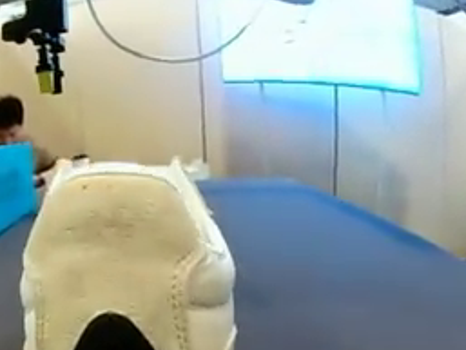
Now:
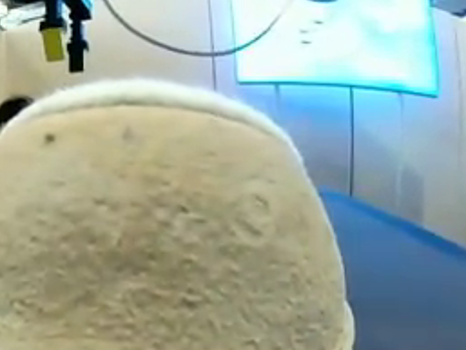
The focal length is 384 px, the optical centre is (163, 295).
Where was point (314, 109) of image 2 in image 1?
[298, 107]
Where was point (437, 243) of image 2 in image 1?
[398, 235]
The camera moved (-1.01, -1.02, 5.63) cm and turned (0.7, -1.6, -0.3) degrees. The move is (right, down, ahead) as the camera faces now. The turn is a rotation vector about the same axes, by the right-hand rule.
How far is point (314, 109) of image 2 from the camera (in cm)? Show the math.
Match in image 1: (298, 107)
Lens distortion: too large to triangulate
Depth by eye: about 186.2 cm
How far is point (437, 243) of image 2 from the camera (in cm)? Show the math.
Match in image 1: (398, 235)
Lens distortion: too large to triangulate
Depth by eye: about 41.7 cm
